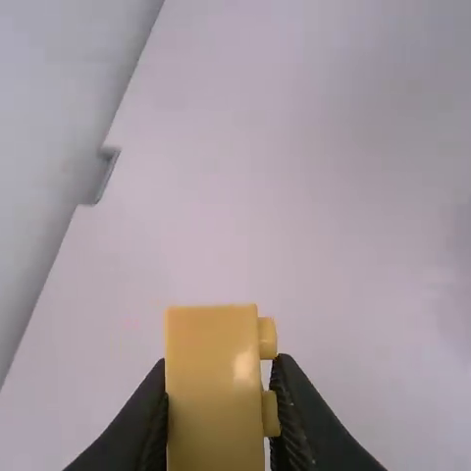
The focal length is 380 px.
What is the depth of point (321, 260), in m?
0.256
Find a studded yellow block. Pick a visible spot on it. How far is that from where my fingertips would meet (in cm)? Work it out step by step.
Where the fingertips would meet: at (228, 378), depth ≈ 9.5 cm
Studded yellow block: at (221, 412), depth ≈ 7.7 cm
Ahead = object depth - fingertip depth = 7.7 - 9.5 = -1.8 cm
Right of the fingertips ≈ -0.1 cm
Down from the fingertips ≈ 0.0 cm
Straight-line distance = √(ahead² + right² + down²) = √((-1.8)² + (-0.1)² + 0.0²) = 1.8 cm
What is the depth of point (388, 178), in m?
0.253
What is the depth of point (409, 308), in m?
0.221
